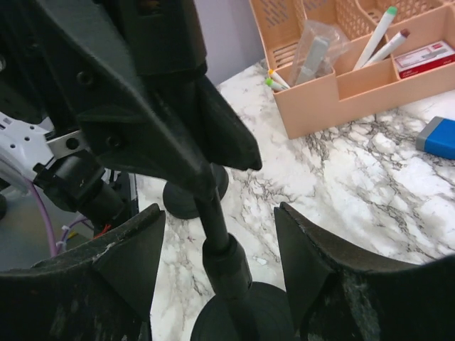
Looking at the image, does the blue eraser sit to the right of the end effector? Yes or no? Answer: yes
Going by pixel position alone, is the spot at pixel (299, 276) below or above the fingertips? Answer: below
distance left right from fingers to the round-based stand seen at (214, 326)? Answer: left 0.8 centimetres
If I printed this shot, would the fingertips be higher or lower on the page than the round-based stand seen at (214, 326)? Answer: higher
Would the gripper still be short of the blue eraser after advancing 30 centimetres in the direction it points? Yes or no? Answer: no
